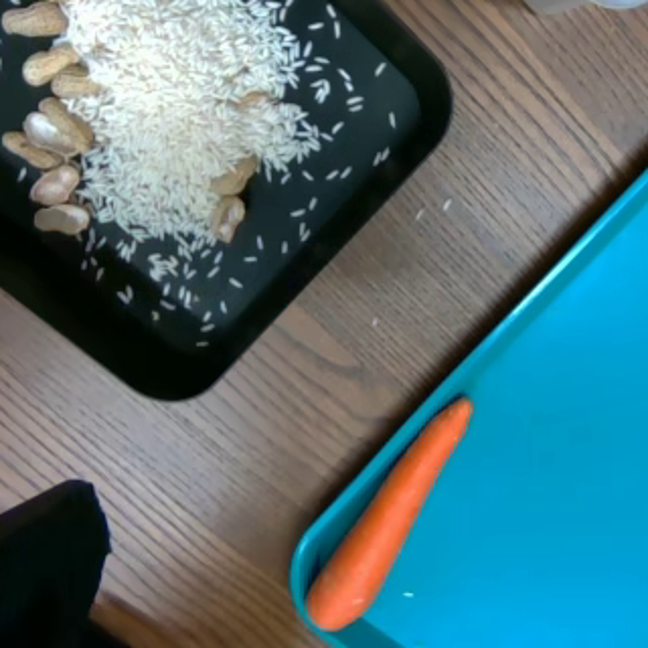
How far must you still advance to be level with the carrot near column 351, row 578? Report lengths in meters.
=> Around 0.154 m
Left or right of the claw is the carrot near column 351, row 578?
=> Left
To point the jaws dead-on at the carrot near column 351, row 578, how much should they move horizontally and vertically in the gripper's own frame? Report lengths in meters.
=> Left: 0.033 m; down: 0.198 m
